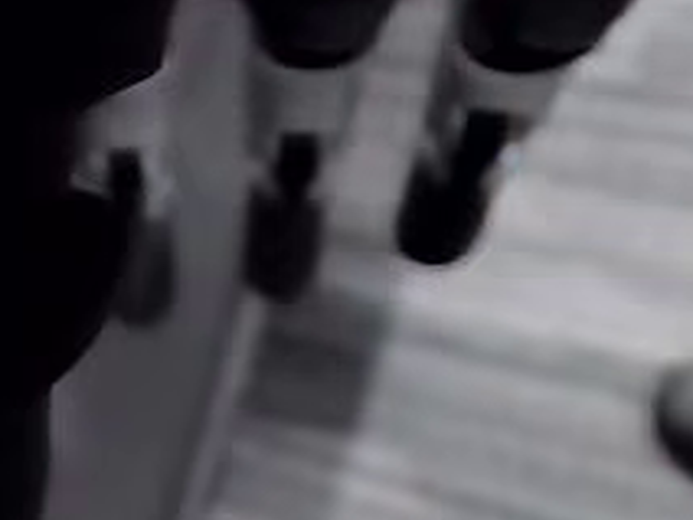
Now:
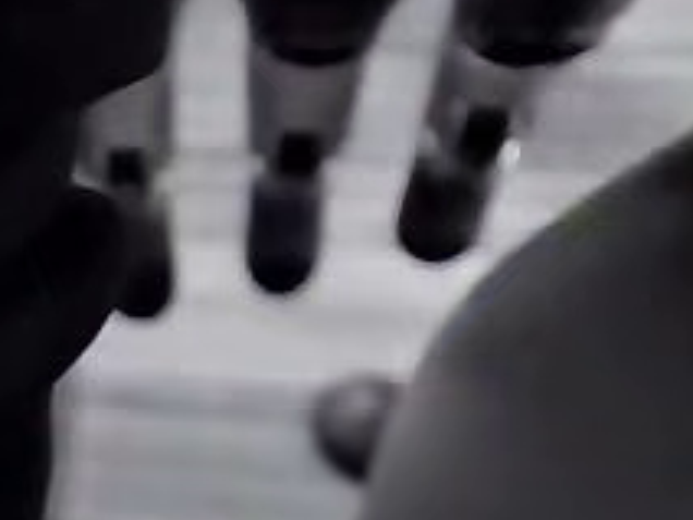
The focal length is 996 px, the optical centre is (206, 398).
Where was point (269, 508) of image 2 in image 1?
[578, 483]
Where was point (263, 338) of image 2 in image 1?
[602, 296]
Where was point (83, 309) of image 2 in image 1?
on the gripper
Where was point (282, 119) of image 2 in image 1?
on the gripper
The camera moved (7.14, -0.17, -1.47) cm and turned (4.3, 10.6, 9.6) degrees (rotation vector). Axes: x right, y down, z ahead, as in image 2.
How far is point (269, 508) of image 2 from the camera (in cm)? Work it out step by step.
Same point in image 1: (578, 483)
Lens distortion: small
With the camera's turn undone = (578, 483) rotated by (-4.3, -10.6, -9.6) degrees = (396, 507)
Shift in x = 396 - 269 = 127 px
Pixels from centre = 396 - 206 = 190 px
Depth = (focal length * move right - pixels from centre * move ahead) / shift = (996 * 7.14 - 190 * (-1.47)) / 127 = (7111.44 - (-279.3)) / 127 = 7390.74 / 127 = 58.2 cm
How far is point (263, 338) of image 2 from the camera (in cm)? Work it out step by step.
Same point in image 1: (602, 296)
Lens distortion: small
With the camera's turn undone = (602, 296) rotated by (-4.3, -10.6, -9.6) degrees = (385, 328)
Shift in x = 385 - 263 = 122 px
Pixels from centre = 385 - 206 = 179 px
Depth = (focal length * move right - pixels from centre * move ahead) / shift = (996 * 7.14 - 179 * (-1.47)) / 122 = (7111.44 - (-263.13)) / 122 = 7374.57 / 122 = 60.4 cm
